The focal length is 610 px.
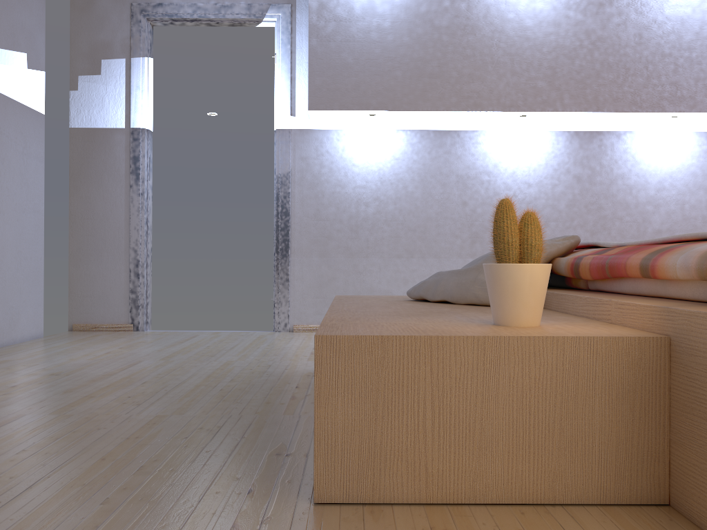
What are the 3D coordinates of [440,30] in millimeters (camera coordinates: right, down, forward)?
(527, -1426, 3725)

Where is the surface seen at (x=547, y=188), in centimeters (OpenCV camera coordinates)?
(125, -49, 395)

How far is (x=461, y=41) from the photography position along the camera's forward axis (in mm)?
3727

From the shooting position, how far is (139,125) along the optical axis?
3934 mm

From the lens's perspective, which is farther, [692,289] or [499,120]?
[499,120]

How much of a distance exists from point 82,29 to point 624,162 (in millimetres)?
3597

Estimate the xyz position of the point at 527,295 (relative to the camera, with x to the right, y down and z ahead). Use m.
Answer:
(0.36, 0.06, 1.26)

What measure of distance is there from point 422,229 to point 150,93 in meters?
1.98

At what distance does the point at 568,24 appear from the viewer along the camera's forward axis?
12.2 feet

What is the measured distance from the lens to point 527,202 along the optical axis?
3948 mm

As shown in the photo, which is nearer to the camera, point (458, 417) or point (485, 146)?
point (458, 417)

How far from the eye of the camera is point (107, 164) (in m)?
3.94

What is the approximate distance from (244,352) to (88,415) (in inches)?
50.4

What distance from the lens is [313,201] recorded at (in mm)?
3945

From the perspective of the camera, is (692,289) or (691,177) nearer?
(692,289)

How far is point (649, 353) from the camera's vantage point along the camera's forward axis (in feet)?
3.63

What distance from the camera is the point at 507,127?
13.0ft

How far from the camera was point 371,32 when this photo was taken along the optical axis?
3725mm

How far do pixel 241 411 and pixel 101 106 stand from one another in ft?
9.48

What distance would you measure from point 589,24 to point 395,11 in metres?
1.18

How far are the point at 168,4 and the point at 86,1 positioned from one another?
53cm

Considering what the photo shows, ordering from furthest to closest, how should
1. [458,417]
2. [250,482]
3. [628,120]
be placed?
[628,120] → [250,482] → [458,417]

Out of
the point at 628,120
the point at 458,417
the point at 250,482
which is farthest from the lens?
the point at 628,120
